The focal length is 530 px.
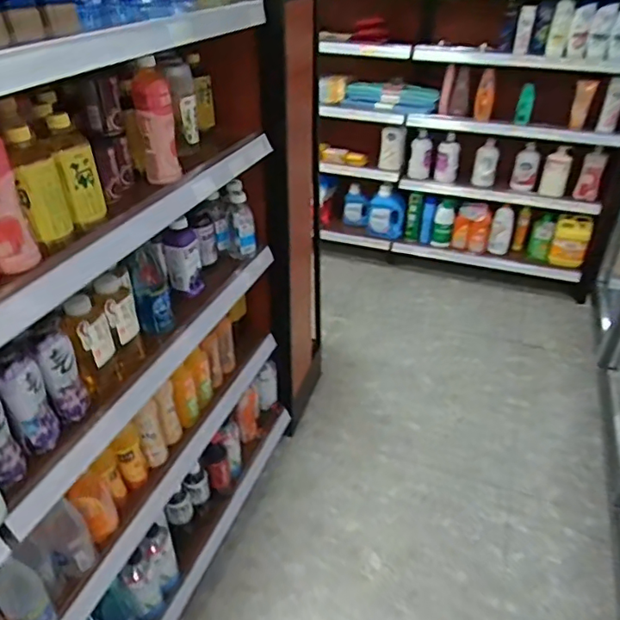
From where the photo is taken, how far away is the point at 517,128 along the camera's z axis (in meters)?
2.279

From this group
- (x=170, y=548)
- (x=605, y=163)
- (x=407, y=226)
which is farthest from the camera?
(x=407, y=226)

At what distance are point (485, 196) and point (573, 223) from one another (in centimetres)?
40.7

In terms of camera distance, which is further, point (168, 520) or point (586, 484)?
point (586, 484)

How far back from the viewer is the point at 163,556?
1.184 meters

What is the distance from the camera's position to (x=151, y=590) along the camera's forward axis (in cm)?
117.0

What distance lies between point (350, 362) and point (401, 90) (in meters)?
1.275

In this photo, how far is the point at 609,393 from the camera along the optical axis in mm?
1784

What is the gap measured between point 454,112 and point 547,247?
2.476ft

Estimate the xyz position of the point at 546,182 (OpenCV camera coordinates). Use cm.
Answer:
(105.5, -57.1, 237.7)

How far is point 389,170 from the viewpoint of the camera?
258.9 centimetres

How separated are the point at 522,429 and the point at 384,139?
145.3 centimetres

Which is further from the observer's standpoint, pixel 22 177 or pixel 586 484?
pixel 586 484

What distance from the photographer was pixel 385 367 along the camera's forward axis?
212.0 centimetres

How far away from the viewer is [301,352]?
1843 mm

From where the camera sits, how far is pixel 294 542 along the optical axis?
155.2 centimetres

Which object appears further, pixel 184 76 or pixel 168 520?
pixel 168 520

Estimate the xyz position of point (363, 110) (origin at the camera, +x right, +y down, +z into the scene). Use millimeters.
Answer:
(254, -941, 2514)

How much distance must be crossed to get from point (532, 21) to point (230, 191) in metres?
1.633

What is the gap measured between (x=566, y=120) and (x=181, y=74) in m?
1.946

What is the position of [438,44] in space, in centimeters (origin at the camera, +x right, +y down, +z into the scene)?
(56.3, -116.1, 232.7)

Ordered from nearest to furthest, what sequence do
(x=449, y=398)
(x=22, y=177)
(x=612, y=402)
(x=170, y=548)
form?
(x=22, y=177), (x=170, y=548), (x=612, y=402), (x=449, y=398)

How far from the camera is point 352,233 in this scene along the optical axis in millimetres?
2805
